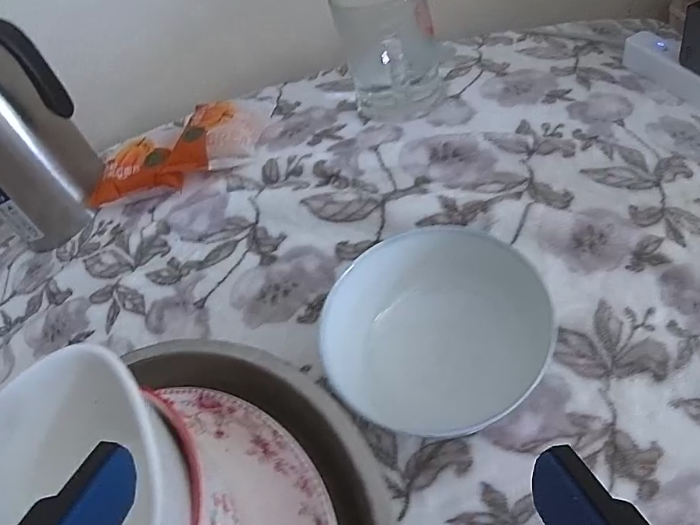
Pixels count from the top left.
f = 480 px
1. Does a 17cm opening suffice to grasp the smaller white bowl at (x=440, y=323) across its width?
yes
